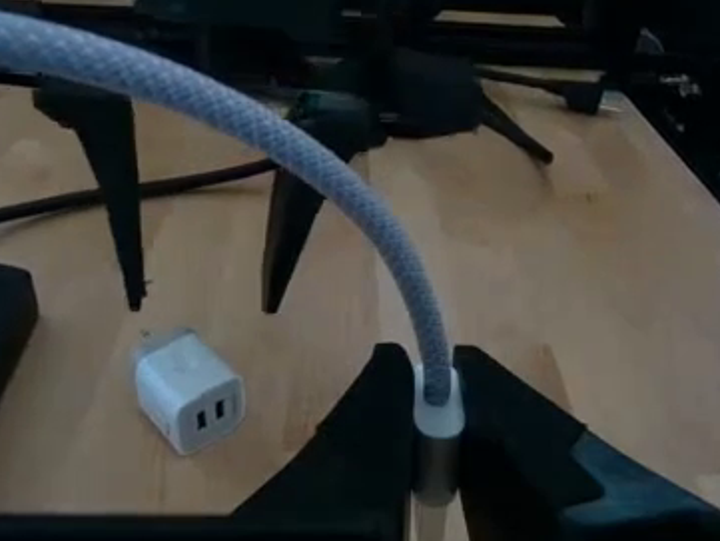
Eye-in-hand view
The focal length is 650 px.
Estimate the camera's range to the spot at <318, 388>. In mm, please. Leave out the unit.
297

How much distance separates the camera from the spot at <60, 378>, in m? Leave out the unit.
0.292

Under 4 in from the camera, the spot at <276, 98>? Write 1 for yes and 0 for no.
0

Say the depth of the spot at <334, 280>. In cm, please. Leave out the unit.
36.0

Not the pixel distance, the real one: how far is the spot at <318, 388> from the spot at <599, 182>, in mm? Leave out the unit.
286

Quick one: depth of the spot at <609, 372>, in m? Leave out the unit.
0.315

